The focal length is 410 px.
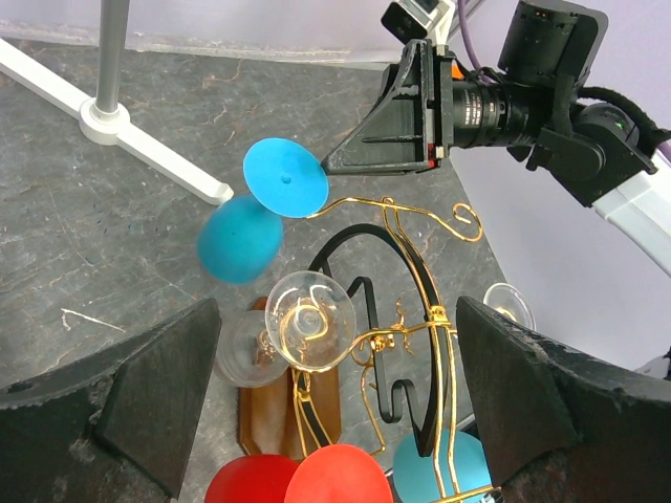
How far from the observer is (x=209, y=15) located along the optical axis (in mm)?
611

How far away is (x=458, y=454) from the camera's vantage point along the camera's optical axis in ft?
1.31

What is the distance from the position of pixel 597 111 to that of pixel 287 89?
0.54 meters

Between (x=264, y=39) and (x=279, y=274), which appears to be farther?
(x=264, y=39)

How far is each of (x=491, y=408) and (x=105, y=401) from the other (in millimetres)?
95

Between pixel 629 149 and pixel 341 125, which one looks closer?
pixel 629 149

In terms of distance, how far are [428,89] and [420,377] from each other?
472 millimetres

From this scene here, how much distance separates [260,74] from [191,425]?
703 mm

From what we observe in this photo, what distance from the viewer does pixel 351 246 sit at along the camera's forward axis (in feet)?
2.22

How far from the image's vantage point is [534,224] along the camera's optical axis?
2.692ft

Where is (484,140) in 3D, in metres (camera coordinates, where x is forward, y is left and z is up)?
(0.352, -0.123, 0.095)

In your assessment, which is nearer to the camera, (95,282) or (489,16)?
(95,282)

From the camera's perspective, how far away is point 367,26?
0.79 metres

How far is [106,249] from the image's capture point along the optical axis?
0.49 meters

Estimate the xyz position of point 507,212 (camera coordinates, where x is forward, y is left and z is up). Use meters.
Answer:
(0.856, -0.348, 0.081)

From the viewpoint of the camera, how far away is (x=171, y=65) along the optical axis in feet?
2.06

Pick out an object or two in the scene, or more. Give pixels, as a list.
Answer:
- clear glass (310,321)

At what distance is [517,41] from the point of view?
1.035 feet
